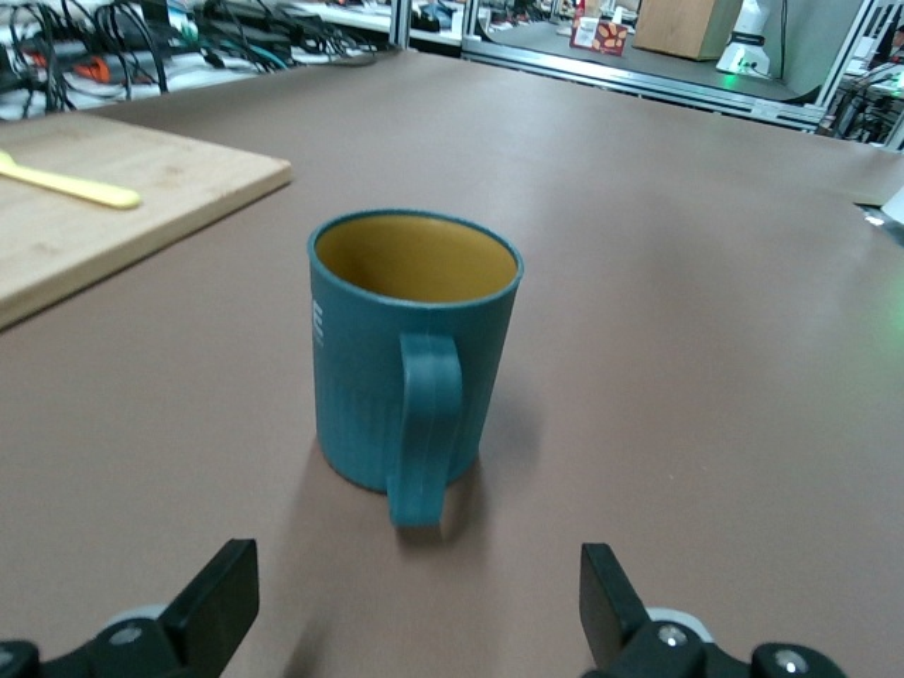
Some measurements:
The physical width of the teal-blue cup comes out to seven centimetres.
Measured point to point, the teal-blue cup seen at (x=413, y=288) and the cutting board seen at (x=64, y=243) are twenty-four centimetres apart.
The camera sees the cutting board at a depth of thirty-three centimetres.
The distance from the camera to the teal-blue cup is twenty-five centimetres.
